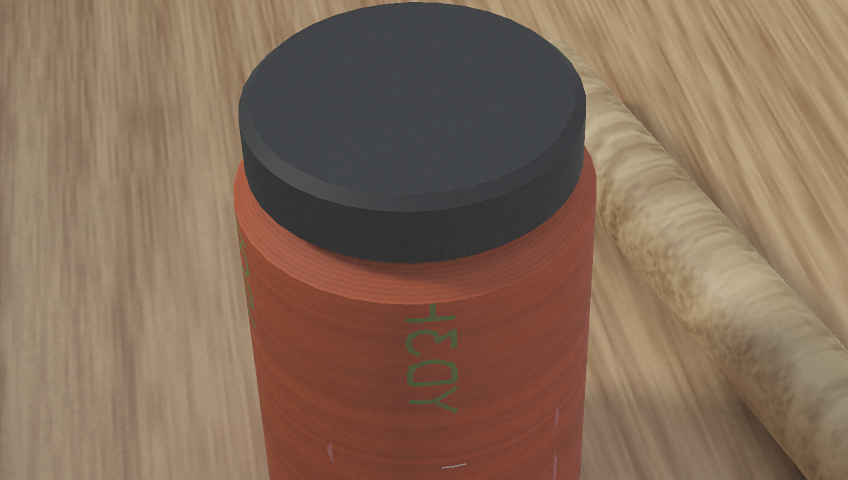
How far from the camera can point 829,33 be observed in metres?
0.49

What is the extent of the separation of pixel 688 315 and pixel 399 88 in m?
0.12

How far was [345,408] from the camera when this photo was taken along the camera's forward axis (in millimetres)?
293

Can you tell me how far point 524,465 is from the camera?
0.31 meters

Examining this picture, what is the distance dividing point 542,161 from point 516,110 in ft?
0.04

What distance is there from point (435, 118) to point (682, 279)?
0.397 ft

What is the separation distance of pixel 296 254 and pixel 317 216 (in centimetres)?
1.2

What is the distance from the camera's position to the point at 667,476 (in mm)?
361

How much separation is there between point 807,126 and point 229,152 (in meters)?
0.16

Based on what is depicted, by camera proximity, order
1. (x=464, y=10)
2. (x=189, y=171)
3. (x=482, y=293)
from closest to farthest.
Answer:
(x=482, y=293), (x=464, y=10), (x=189, y=171)

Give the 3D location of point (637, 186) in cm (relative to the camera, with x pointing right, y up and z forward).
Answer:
(5.2, 1.3, 39.9)

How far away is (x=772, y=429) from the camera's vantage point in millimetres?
356

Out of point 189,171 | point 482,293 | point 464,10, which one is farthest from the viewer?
point 189,171

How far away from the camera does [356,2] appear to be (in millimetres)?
509

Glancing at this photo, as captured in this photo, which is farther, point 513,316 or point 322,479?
point 322,479

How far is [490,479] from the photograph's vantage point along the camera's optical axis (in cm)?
30.6

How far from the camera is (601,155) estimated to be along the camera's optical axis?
16.16 inches

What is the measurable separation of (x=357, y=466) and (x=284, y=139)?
2.60 inches

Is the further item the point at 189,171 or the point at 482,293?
the point at 189,171

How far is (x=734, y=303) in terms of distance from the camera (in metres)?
0.37

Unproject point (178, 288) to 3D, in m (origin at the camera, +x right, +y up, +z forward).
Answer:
(-0.062, -0.012, 0.411)

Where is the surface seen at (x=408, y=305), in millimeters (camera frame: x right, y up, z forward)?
(-3, -11, 273)

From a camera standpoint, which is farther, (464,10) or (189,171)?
(189,171)
